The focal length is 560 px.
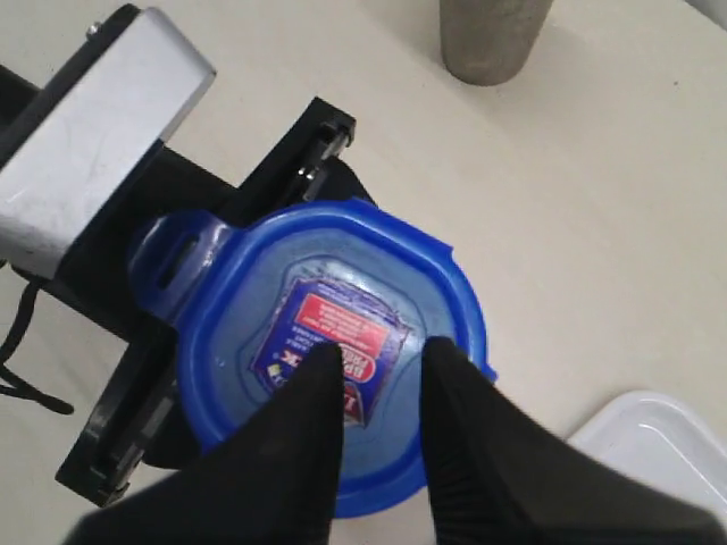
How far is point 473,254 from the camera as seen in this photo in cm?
36.4

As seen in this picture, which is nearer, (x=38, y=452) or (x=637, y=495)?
(x=637, y=495)

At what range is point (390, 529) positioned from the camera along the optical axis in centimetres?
31.2

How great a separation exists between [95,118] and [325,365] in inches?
4.20

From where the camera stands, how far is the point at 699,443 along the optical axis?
313 millimetres

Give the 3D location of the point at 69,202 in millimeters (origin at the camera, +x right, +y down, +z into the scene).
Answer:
(-80, -13, 155)

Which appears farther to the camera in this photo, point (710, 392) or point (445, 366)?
point (710, 392)

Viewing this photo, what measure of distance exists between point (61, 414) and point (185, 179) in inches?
8.67

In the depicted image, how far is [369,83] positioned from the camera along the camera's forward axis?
41.4cm

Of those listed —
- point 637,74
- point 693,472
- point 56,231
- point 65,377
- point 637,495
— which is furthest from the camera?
point 637,74

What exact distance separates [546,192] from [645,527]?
0.34 metres

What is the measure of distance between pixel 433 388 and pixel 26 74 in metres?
0.46

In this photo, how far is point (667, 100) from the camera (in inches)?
15.56

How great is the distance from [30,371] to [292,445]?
34.7cm

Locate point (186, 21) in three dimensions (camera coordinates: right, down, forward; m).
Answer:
(-0.138, -0.181, 0.445)

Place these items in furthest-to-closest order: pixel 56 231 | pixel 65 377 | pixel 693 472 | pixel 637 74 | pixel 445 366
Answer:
pixel 637 74, pixel 65 377, pixel 693 472, pixel 56 231, pixel 445 366

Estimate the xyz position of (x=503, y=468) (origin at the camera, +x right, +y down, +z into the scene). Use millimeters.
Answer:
(17, 26, 67)

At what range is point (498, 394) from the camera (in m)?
0.09

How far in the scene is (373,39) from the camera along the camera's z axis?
42.8cm

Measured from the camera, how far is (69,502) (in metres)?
0.33

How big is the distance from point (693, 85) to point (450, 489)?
409 mm

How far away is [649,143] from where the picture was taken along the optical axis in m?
0.38

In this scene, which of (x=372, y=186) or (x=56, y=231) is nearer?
(x=56, y=231)
